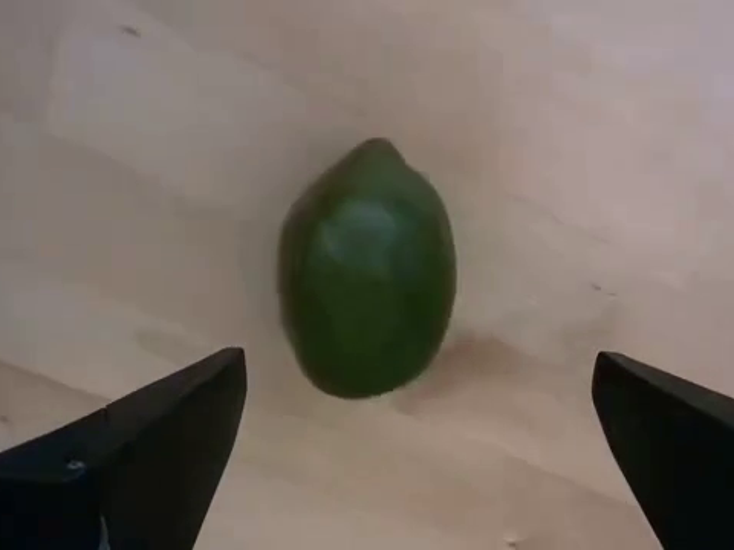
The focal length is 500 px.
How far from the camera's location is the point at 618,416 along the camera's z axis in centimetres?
8.6

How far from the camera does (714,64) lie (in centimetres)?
14.6

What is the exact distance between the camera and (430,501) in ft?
0.711

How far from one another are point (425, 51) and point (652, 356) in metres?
0.137

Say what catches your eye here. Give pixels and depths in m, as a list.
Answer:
- green avocado (370,271): 0.128 m

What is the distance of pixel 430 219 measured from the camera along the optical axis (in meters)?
0.134

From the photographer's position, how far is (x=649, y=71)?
14.8 centimetres

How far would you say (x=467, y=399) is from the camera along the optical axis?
19.5cm

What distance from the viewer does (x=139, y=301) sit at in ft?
0.613

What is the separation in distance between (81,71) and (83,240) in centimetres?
5.8

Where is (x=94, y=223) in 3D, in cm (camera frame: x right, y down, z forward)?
(-9.8, -1.8, 17.5)

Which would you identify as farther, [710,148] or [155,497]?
[710,148]

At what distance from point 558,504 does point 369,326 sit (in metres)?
0.145

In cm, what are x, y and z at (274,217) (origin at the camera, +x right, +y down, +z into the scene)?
(-3.2, -2.0, 17.2)

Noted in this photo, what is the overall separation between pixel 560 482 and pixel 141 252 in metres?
0.193

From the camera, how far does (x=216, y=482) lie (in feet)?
0.295

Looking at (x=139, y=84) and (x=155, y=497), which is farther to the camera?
(x=139, y=84)

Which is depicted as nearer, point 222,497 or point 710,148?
point 710,148
